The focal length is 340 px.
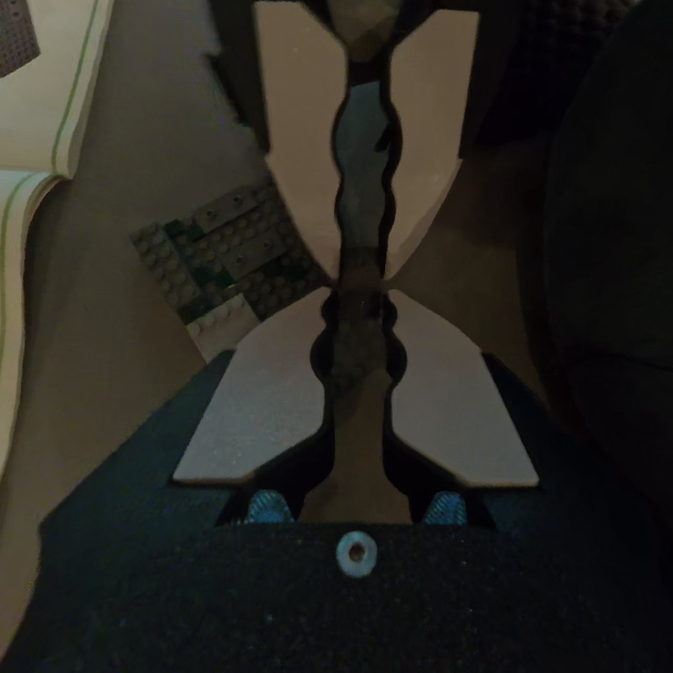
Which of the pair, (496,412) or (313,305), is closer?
(496,412)

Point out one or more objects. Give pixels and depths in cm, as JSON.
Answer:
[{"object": "grey studded lego baseplate", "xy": [237, 258], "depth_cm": 18.8}]

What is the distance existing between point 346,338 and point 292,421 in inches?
4.48

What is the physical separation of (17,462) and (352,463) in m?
0.156

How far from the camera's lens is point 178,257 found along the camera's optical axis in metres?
0.181

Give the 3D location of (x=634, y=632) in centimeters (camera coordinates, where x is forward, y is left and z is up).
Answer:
(4.5, -4.0, -3.9)

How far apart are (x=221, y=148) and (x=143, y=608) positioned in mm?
223

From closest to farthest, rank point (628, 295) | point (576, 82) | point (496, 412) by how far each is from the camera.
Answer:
1. point (496, 412)
2. point (628, 295)
3. point (576, 82)

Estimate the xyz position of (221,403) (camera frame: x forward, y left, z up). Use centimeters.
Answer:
(8.1, 2.5, -1.5)

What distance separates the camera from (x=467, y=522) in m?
0.064

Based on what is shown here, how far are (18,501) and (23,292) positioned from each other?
0.316 feet

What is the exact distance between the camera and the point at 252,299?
18.6 cm

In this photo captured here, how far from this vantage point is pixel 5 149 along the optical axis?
7.88 inches

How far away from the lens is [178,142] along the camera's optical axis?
8.18 inches

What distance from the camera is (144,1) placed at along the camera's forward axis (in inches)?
8.92

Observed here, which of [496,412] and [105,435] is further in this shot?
[105,435]

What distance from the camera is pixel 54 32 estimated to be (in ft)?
0.712

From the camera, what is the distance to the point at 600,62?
0.153 m
